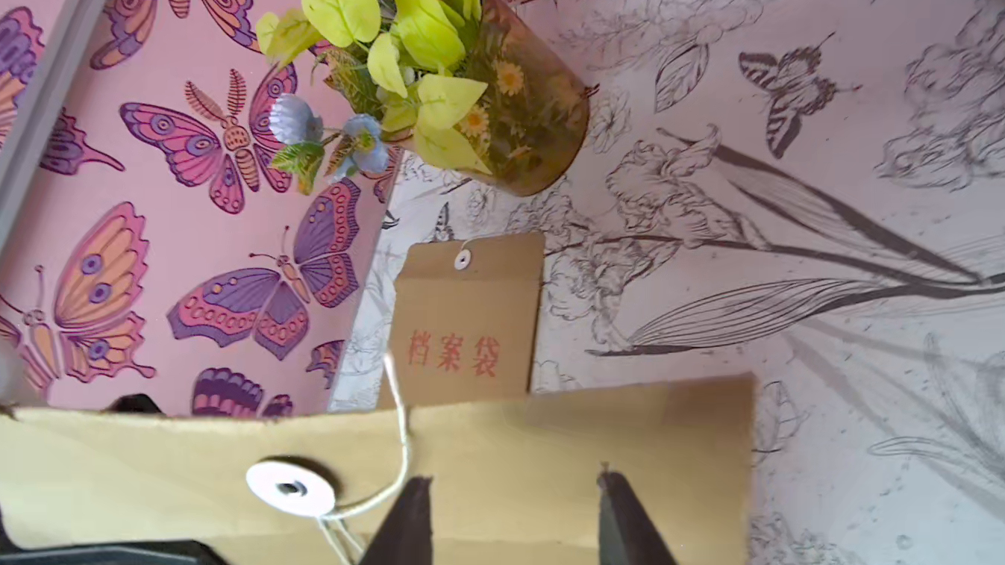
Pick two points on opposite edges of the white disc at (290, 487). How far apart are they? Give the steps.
Actual size: about 2.6 cm
Opposite edges: (246, 476), (335, 499)
Size in the image = sqrt((335 - 246)^2 + (499 - 476)^2) = 92 px
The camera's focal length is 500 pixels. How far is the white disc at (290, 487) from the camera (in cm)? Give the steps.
Distance = focal length * actual size / size in the image = 500 * 2.6 / 92 = 14.1 cm
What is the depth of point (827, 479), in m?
0.301
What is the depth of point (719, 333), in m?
0.368
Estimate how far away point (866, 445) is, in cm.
29.4
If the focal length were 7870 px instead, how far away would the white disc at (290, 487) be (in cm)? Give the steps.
Distance = focal length * actual size / size in the image = 7870 * 2.6 / 92 = 222.4 cm
